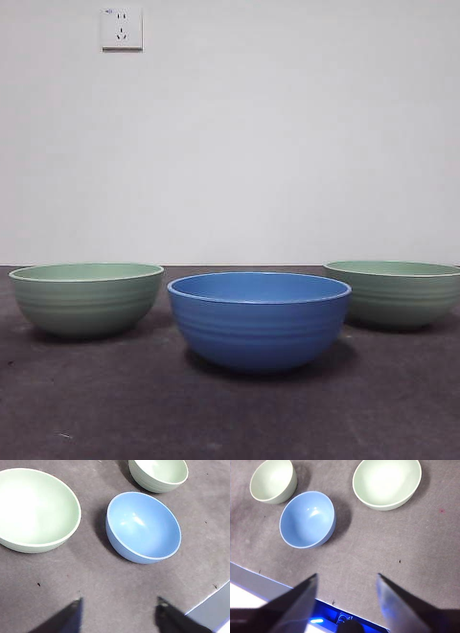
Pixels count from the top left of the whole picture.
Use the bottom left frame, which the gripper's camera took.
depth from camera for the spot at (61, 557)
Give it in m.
0.379 m
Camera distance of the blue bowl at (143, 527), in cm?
45.9 cm
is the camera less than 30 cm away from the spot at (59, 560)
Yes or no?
no
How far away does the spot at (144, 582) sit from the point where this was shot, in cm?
40.8 cm
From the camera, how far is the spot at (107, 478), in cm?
51.8 cm
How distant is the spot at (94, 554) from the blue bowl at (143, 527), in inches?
4.6 in
